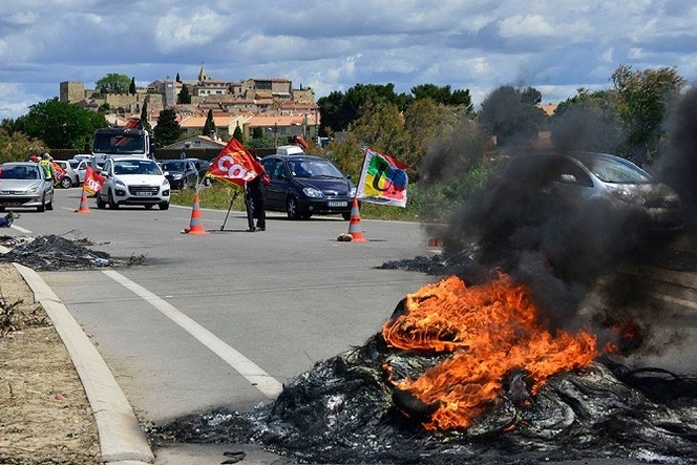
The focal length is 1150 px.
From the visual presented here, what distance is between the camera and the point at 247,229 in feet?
84.6

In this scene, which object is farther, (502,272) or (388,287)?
(388,287)

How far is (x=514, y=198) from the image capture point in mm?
7745

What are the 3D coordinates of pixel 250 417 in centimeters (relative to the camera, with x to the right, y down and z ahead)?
(-61, 115, 717)

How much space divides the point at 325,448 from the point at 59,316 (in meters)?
5.91

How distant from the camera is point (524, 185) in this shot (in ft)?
25.6

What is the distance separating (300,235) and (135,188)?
13891mm

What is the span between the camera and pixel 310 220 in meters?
29.6

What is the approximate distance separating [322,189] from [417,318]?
73.9 ft

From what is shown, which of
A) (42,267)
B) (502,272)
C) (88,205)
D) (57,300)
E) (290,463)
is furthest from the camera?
(88,205)

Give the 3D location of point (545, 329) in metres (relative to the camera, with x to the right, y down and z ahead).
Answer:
(1.22, 0.60, 7.13)

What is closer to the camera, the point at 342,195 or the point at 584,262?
the point at 584,262

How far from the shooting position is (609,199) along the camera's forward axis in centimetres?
769

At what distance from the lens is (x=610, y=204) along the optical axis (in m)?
7.65

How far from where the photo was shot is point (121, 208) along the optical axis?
38163 mm

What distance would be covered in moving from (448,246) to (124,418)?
268cm

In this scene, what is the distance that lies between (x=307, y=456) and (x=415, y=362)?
955 millimetres

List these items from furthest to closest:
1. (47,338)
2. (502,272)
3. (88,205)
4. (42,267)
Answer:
(88,205) → (42,267) → (47,338) → (502,272)

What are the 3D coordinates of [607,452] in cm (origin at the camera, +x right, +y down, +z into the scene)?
(138, 118, 615)

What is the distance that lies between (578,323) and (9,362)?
4.46m

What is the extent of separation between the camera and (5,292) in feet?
45.1

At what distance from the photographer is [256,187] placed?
24985mm

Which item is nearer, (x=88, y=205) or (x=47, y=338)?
(x=47, y=338)
